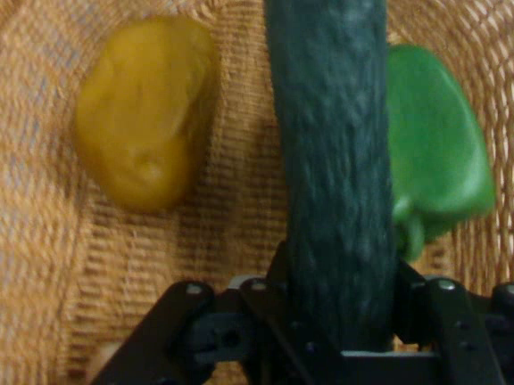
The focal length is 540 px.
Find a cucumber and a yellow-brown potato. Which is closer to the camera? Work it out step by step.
Cucumber: pixel (337, 135), depth ≈ 13.6 cm
Yellow-brown potato: pixel (149, 110), depth ≈ 21.1 cm
Depths: 13.6 < 21.1
Answer: cucumber
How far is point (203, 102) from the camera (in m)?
0.222
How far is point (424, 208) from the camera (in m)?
0.182
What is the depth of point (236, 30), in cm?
26.9
